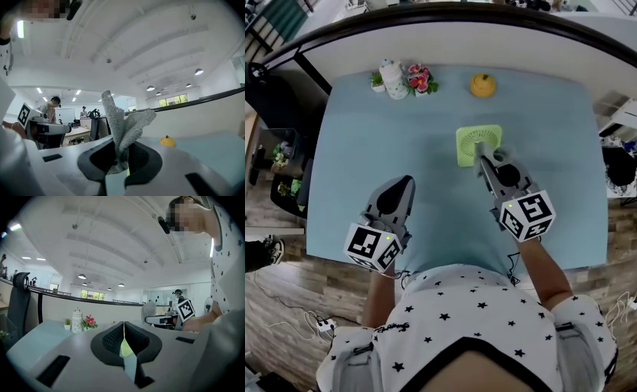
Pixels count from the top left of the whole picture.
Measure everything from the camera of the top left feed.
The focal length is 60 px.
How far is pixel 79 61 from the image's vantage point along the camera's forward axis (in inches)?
92.00

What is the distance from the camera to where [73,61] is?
215.9 cm

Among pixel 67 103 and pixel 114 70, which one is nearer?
pixel 114 70

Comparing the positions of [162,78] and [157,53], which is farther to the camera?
[162,78]

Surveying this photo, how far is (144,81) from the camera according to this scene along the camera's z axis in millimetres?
5065

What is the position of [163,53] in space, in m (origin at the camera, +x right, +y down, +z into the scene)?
(2.168, -2.452, 2.750)

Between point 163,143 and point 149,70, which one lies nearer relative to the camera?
point 163,143

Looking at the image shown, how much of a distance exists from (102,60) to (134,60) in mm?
1681

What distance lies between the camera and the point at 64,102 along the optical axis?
4.18 m

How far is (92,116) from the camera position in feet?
2.98

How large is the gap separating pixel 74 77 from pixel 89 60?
107.1 cm

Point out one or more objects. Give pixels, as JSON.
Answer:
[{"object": "grey mesh cloth", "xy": [122, 121]}]

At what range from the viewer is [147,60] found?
3313mm

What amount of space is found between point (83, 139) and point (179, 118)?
1.44m

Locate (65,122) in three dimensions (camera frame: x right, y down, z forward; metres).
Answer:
(-3.146, 1.258, 2.671)

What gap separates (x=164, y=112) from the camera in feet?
1.47

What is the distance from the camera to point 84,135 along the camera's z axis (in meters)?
1.03

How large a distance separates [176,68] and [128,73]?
11.710ft
